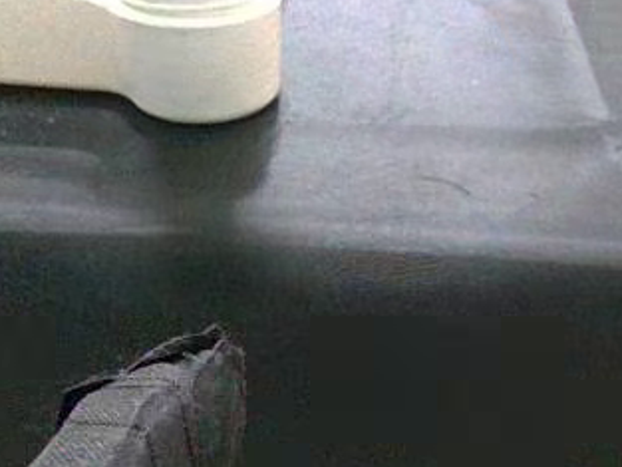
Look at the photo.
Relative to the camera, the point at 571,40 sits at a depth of 13.9 in.
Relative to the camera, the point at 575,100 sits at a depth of 12.0 in.
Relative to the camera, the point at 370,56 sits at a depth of 13.3 in.
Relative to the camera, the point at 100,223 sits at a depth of 9.5 in.
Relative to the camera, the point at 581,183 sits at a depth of 10.1 in.
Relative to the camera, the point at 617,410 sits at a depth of 9.2 in.
